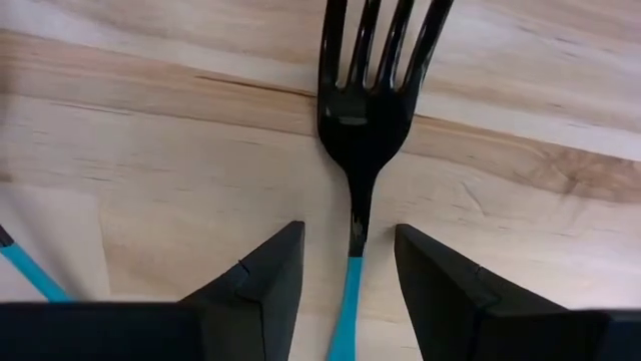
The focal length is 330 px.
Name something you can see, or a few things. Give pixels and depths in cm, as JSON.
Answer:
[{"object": "teal handle", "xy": [347, 313], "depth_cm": 13.2}]

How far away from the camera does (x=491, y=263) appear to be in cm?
12.1

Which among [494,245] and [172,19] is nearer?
[172,19]

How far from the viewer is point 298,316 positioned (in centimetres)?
13.5

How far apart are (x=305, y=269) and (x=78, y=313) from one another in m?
0.089

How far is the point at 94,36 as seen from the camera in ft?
0.249

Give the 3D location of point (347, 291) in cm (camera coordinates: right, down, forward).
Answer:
(0.9, 4.2, 12.5)

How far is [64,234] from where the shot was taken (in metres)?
0.108

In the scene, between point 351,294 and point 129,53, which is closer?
point 129,53

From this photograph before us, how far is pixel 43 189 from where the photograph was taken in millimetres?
98

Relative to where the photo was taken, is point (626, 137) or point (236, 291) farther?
point (626, 137)

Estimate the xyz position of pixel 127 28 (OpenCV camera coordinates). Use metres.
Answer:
(-0.046, -0.036, 0.075)

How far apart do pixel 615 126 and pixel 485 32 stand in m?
0.051

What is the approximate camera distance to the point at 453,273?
0.230ft

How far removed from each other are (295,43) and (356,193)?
4.5 cm

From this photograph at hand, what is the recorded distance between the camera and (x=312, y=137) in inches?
3.62

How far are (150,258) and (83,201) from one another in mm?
29

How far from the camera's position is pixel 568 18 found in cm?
7.7
